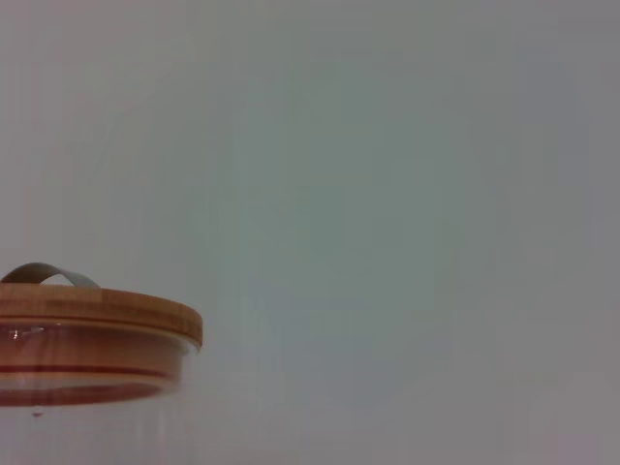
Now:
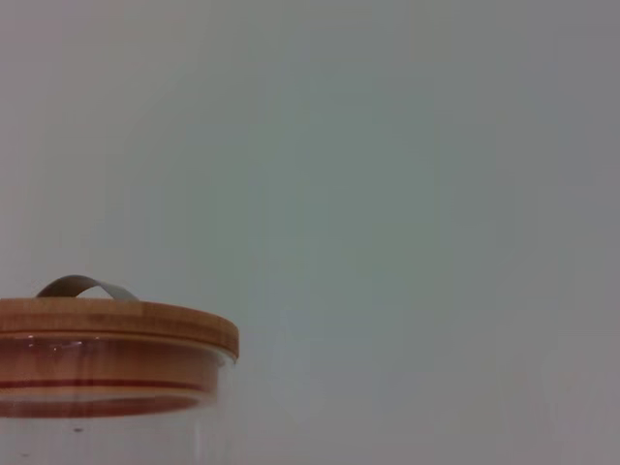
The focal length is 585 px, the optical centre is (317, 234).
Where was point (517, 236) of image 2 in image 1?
[477, 229]
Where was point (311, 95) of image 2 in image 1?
[278, 89]
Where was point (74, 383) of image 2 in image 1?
[35, 368]
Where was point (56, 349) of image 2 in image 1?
[17, 335]
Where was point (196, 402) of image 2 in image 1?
[159, 390]
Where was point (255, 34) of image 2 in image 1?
[223, 28]
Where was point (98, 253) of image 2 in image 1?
[64, 245]
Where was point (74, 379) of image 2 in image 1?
[35, 365]
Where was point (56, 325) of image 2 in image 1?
[17, 311]
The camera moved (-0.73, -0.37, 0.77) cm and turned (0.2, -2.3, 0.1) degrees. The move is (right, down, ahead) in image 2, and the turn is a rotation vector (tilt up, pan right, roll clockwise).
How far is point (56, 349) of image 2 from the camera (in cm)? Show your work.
Same point in image 1: (17, 335)
Lens distortion: small
Without the rotation = (17, 335) rotated by (-0.2, 2.3, -0.1) degrees = (46, 336)
Parallax in y = 336 - 349 = -13 px
Pixels from centre = 336 - 234 = 102 px
Depth = (focal length * move down - pixels from centre * move ahead) / parallax = (585 * (-0.37) - 102 * 0.77) / (-13) = (-216.45 - 78.54) / (-13) = -294.99 / (-13) = 22.7 cm
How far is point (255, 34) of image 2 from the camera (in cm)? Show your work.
Same point in image 1: (223, 28)
Lens distortion: small
Without the rotation = (223, 28) rotated by (-0.2, 2.3, -0.1) degrees = (247, 32)
Parallax in x = 247 - 255 = -8 px, too small to triangulate
Depth by eye ~ 47.1 cm
